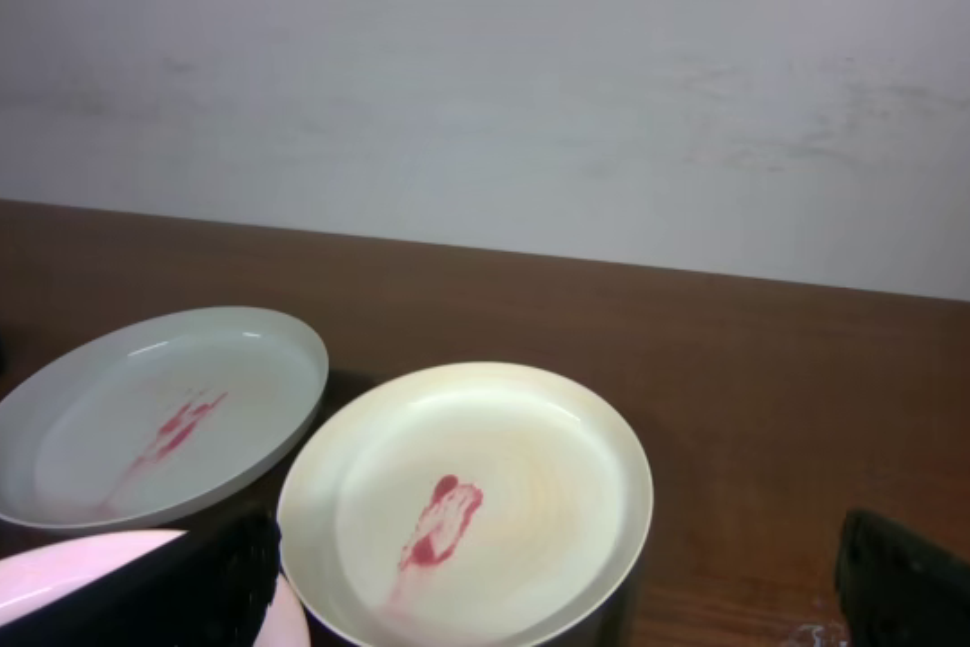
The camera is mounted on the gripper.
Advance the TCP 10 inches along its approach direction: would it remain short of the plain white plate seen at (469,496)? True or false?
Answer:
false
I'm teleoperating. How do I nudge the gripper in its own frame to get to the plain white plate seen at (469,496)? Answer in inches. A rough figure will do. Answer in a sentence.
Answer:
It's 2 inches to the left, 6 inches down and 7 inches forward in the gripper's frame.
